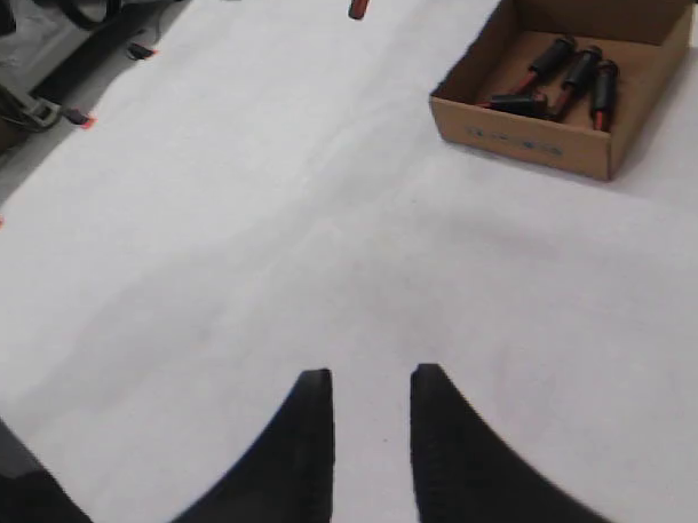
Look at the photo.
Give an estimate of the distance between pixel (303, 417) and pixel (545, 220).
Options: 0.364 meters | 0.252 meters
0.364 meters
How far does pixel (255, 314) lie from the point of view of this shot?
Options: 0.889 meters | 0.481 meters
0.481 meters
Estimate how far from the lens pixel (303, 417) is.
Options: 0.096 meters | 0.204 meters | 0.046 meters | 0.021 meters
0.096 meters
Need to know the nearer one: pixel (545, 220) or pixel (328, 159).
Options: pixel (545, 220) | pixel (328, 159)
pixel (545, 220)
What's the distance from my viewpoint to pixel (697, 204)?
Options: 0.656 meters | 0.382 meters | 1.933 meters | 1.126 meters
0.382 meters
